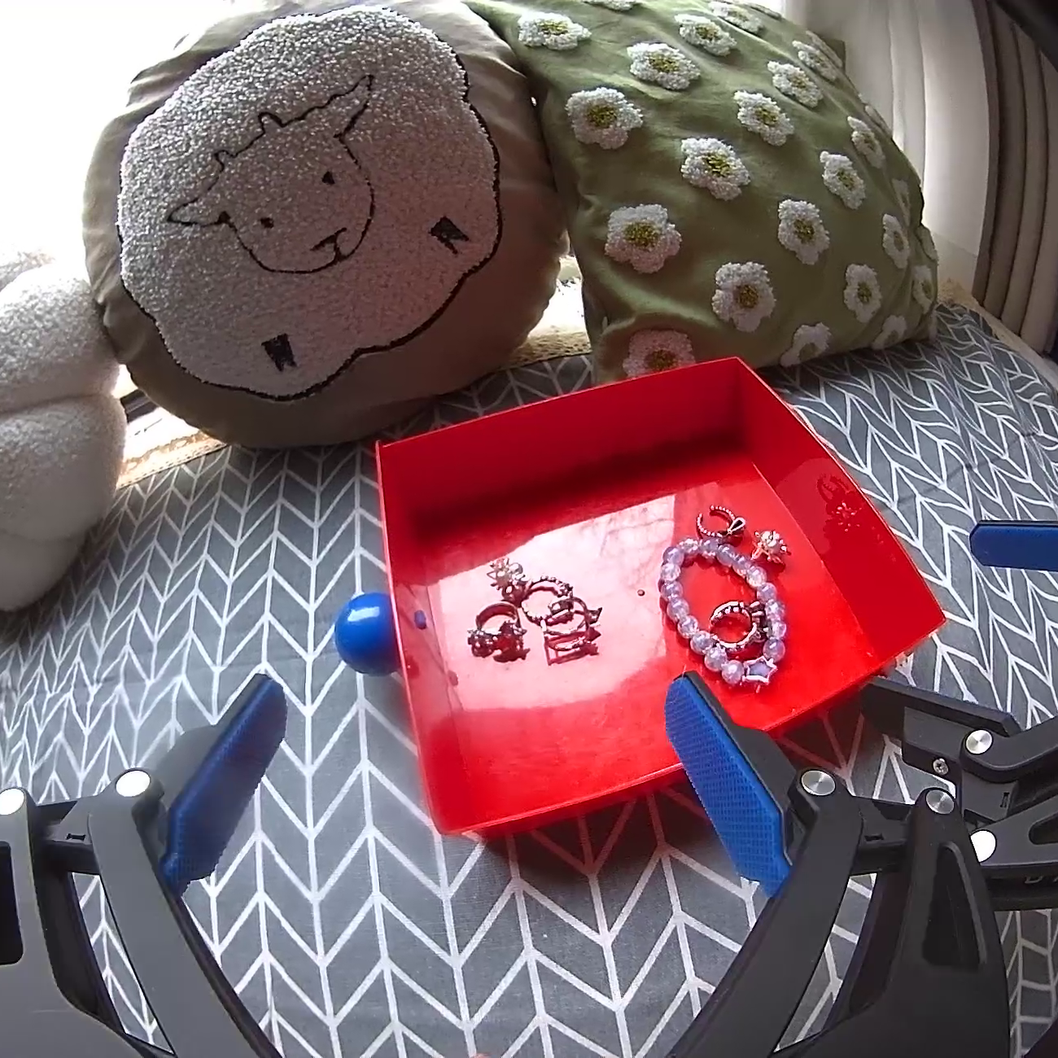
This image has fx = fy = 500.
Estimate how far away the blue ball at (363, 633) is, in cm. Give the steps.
Real size ≈ 3.2 cm
Edges: (358, 595), (369, 675)
Size in the image = √((369 - 358)² + (675 - 595)²) = 81 px
Depth = focal length · real size / size in the image = 500 · 3.2 / 81 = 19.8 cm
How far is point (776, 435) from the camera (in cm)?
22.3
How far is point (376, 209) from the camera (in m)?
0.231
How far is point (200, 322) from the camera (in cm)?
24.9
